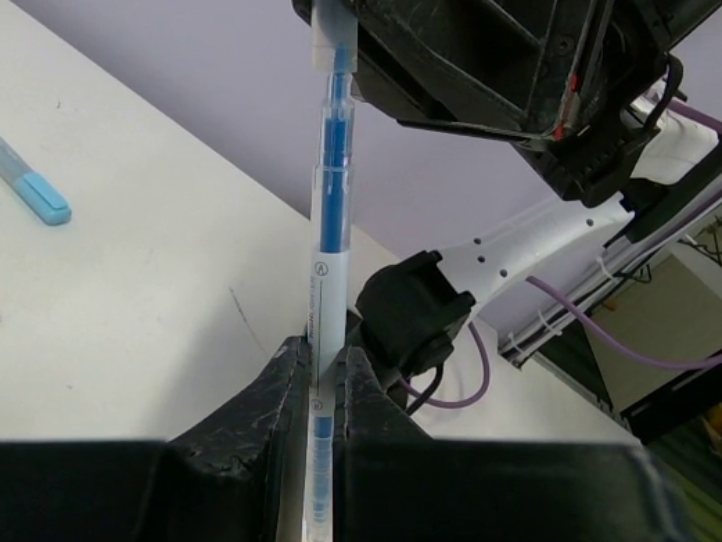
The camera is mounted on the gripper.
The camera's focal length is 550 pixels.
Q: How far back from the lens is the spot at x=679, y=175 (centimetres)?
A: 45.4
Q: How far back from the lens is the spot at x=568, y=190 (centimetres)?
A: 31.4
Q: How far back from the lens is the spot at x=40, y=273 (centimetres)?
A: 39.8
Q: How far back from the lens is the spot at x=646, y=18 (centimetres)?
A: 22.9
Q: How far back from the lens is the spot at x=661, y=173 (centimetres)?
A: 43.3
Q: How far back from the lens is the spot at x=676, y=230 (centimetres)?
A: 66.3
